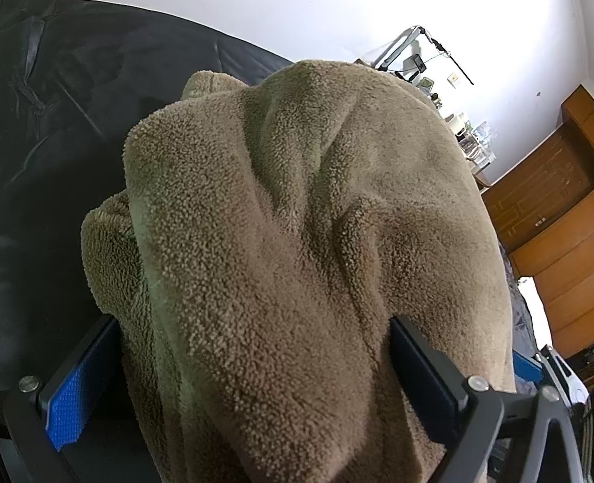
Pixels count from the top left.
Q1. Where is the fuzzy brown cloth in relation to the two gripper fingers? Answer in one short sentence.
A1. The fuzzy brown cloth is between the two gripper fingers.

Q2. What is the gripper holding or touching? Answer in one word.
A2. Fabric

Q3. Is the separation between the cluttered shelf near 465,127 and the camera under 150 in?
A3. Yes

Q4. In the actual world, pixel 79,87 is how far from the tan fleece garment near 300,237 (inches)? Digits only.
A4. 6.1

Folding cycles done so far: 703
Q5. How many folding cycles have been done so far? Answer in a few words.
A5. 703 folding cycles

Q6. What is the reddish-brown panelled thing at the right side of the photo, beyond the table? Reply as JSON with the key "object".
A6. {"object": "wooden door or cabinet"}

